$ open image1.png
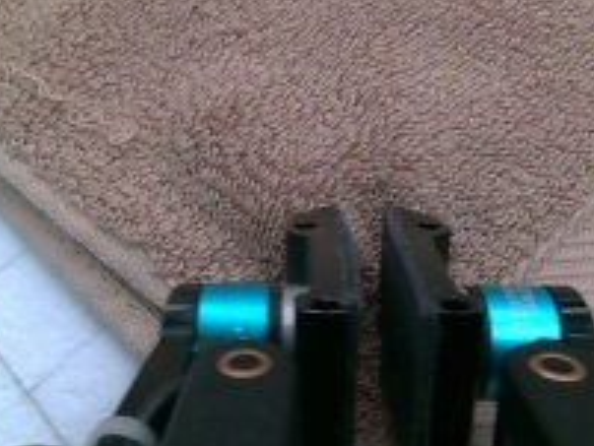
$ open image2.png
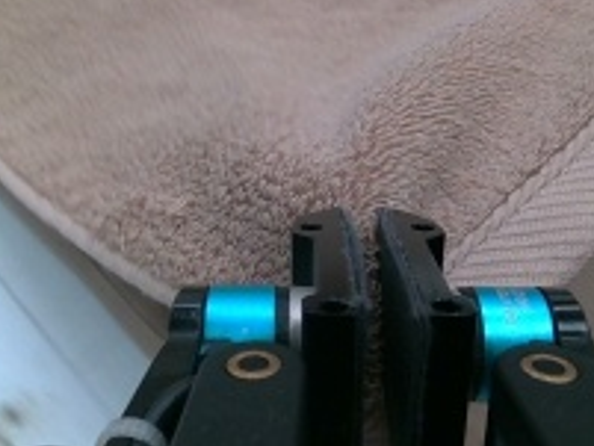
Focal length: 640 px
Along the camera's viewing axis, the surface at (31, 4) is 27.5 cm out.
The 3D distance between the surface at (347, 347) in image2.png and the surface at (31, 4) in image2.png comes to 25.3 cm.
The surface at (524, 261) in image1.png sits 10.1 cm from the camera.
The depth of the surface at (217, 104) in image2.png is 22.0 cm.
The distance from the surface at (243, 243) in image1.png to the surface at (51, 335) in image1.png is 4.1 cm.
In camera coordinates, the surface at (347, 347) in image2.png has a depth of 8.0 cm.
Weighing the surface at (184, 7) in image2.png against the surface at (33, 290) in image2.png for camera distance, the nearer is the surface at (33, 290) in image2.png.
